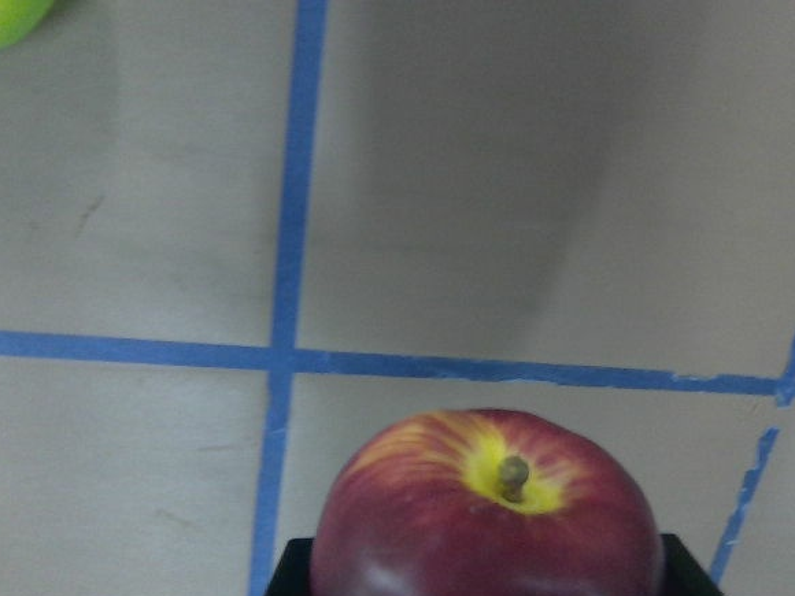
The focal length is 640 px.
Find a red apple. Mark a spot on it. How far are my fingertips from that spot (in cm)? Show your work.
Where the fingertips would meet: at (479, 559), depth ≈ 16.0 cm
Red apple: at (485, 533), depth ≈ 12.2 cm
Forward = object depth - fingertip depth = 12.2 - 16.0 = -3.8 cm
Right of the fingertips ≈ -0.2 cm
Down from the fingertips ≈ -1.9 cm
Total distance = √(forward² + right² + down²) = √((-3.8)² + (-0.2)² + (-1.9)²) = 4.3 cm
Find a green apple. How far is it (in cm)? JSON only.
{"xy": [10, 26], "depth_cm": 17.1}
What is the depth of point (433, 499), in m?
0.13
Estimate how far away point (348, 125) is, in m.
0.23
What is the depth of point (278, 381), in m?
0.26
